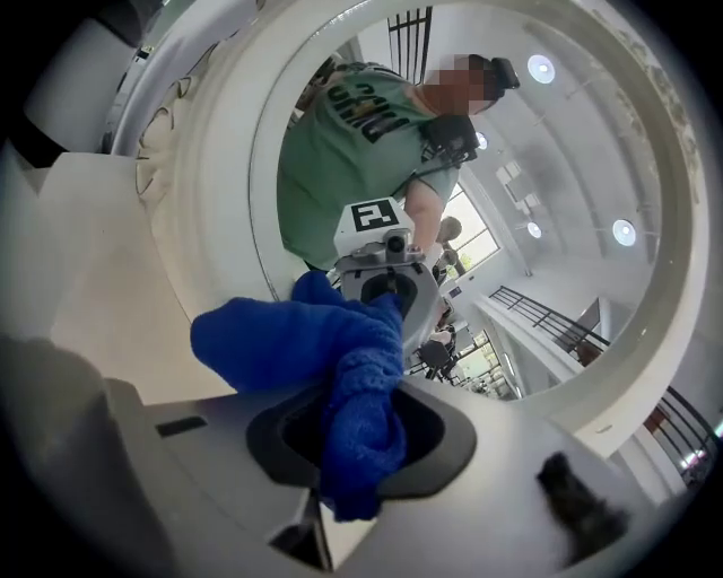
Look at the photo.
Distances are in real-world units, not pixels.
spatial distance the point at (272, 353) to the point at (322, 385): 3.8 cm.
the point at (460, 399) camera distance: 6.5 cm.
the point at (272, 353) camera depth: 9.6 cm.
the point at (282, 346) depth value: 9.6 cm.
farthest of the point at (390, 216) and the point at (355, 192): The point at (355, 192).
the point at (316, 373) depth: 9.4 cm.
